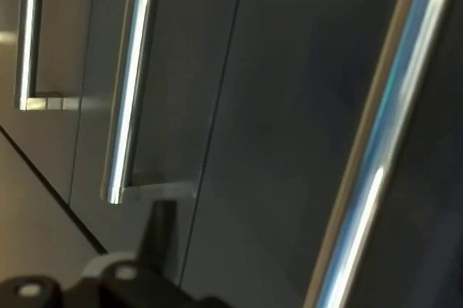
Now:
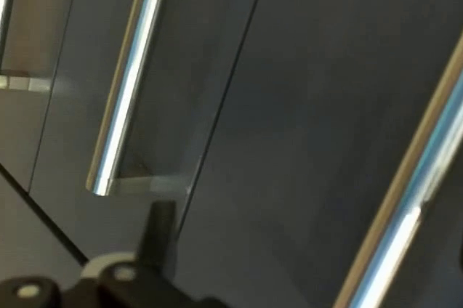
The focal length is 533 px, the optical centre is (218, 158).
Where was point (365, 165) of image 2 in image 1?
[341, 159]
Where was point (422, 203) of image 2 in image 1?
[377, 192]
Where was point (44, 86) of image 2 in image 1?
[74, 104]
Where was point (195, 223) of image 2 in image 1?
[201, 226]
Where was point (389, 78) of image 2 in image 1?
[356, 70]
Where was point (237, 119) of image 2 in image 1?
[229, 122]
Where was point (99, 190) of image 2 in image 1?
[113, 199]
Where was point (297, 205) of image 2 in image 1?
[285, 203]
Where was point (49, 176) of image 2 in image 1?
[83, 189]
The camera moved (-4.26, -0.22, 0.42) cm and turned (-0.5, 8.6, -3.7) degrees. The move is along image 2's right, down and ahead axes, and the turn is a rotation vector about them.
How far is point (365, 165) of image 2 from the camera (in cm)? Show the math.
Same point in image 1: (341, 159)
Lens distortion: small
Corrected for the turn = (341, 159) rotated by (0.5, -8.6, 3.7) degrees = (259, 160)
Shift in x = 259 − 365 = -106 px
Pixels from centre = 259 − 218 = 41 px
Depth = (focal length × move right − pixels from centre × move ahead) ÷ shift = (533 × (-4.26) − 41 × 0.42) ÷ (-106) = (-2270.58 − 17.22) ÷ (-106) = -2287.8 ÷ (-106) = 21.6 cm
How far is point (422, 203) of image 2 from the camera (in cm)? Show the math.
Same point in image 1: (377, 192)
Lens distortion: small
Corrected for the turn = (377, 192) rotated by (0.5, -8.6, 3.7) degrees = (291, 194)
Shift in x = 291 − 422 = -131 px
Pixels from centre = 291 − 218 = 73 px
Depth = (focal length × move right − pixels from centre × move ahead) ÷ shift = (533 × (-4.26) − 73 × 0.42) ÷ (-131) = (-2270.58 − 30.66) ÷ (-131) = -2301.24 ÷ (-131) = 17.6 cm
